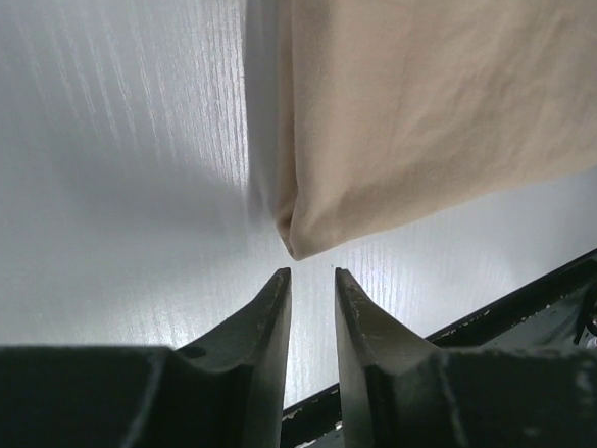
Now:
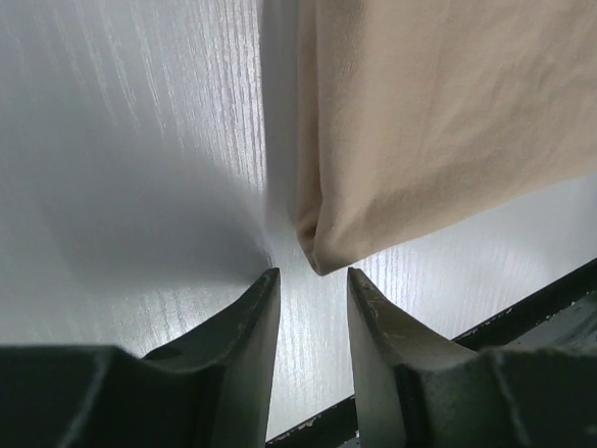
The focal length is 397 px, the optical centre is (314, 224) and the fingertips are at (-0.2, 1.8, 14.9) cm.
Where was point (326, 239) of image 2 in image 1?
[300, 224]
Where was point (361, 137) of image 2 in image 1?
[334, 133]
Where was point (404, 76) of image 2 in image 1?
[374, 79]
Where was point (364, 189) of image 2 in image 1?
[336, 181]
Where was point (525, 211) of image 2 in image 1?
[495, 214]
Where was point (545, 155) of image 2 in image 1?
[508, 157]
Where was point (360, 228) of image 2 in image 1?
[333, 217]
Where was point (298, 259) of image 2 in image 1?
[277, 246]
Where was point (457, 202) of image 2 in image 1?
[424, 197]
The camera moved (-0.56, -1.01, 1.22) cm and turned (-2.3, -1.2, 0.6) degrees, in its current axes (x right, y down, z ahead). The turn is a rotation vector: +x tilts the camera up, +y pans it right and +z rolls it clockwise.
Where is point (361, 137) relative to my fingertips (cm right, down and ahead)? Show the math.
Same point in image 1: (334, 133)
Lens distortion: small
Corrected for the turn = (334, 133) rotated by (2.3, 1.2, -0.6) degrees = (342, 116)
Shift in y = 116 - 137 = -21 px
Pixels from centre = 116 - 224 = -108 px
Depth = (focal length · move down - pixels from centre · move ahead) / shift = (397 · (-1.01) - (-108) · 1.22) / (-21) = (-400.97 - (-131.76)) / (-21) = -269.21 / (-21) = 12.8 cm
Right of the camera = (x - centre x) · depth / focal length = (361 - 314) · 12.8 / 397 = 1.5 cm
Down from the camera = (y - centre y) · depth / focal length = (137 - 224) · 12.8 / 397 = -2.8 cm
From the fingertips = (right, down, depth) - fingertips = (1.5, -2.8, 12.8) - (-0.2, 1.8, 14.9) = (1.7, -4.6, -2.1) cm
Between the fingers? no
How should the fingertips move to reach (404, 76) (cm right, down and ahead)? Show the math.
Same point in image 1: (374, 79)
Lens distortion: small
Corrected for the turn = (374, 79) rotated by (2.3, 1.2, -0.6) degrees = (382, 59)
Shift in x = 382 - 404 = -22 px
Pixels from centre = 382 - 314 = 68 px
Depth = (focal length · move right - pixels from centre · move ahead) / shift = (397 · (-0.56) - 68 · 1.22) / (-22) = (-222.32 - 82.96) / (-22) = -305.28 / (-22) = 13.9 cm
Right of the camera = (x - centre x) · depth / focal length = (404 - 314) · 13.9 / 397 = 3.2 cm
Down from the camera = (y - centre y) · depth / focal length = (76 - 224) · 13.9 / 397 = -5.2 cm
From the fingertips = (right, down, depth) - fingertips = (3.2, -5.2, 13.9) - (-0.2, 1.8, 14.9) = (3.4, -7.0, -1.0) cm
Between the fingers? no
